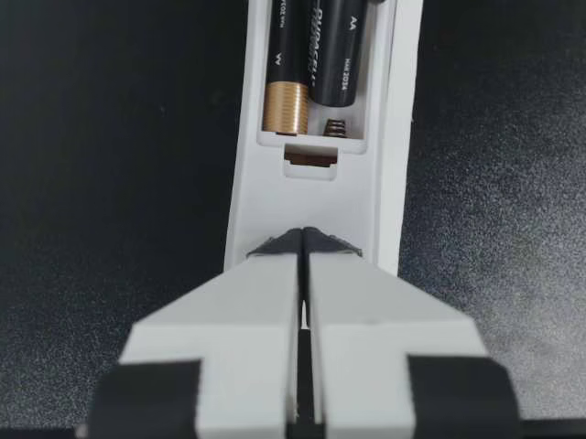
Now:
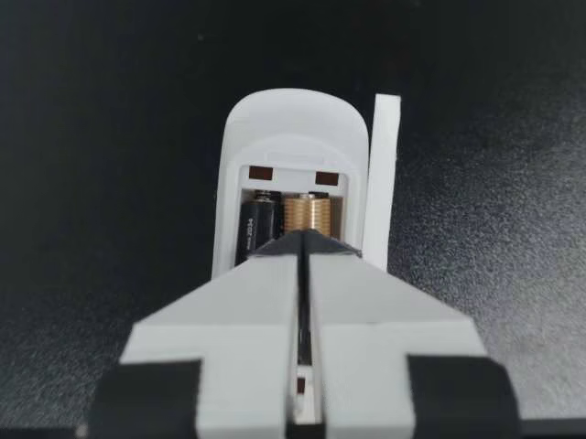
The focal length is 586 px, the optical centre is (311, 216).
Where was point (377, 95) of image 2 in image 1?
out of view
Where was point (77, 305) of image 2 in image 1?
[110, 95]
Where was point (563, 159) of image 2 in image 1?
out of view
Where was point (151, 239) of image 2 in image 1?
[183, 31]
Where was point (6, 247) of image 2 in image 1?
[40, 37]
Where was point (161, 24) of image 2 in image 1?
out of view
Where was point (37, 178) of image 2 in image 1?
out of view
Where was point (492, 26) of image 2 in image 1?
out of view
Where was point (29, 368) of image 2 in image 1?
[63, 156]
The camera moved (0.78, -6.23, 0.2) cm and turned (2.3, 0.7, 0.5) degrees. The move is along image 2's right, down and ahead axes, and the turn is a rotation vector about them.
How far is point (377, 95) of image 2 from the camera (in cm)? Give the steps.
Match in image 1: out of view, so can't triangulate
Estimated depth ≈ 20.3 cm
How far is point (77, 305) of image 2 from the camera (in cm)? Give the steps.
Match in image 1: (110, 95)
Lens distortion: small
Corrected for the turn = (110, 95) rotated by (-2.3, -0.7, -0.5) degrees = (103, 121)
Disparity in y = 121 − 305 = -184 px
Pixels from centre = 121 − 216 = -95 px
Depth = (focal length × move down − pixels from centre × move ahead) / disparity = (586 × (-6.23) − (-95) × 0.2) / (-184) = (-3650.78 − (-19)) / (-184) = -3631.78 / (-184) = 19.7 cm
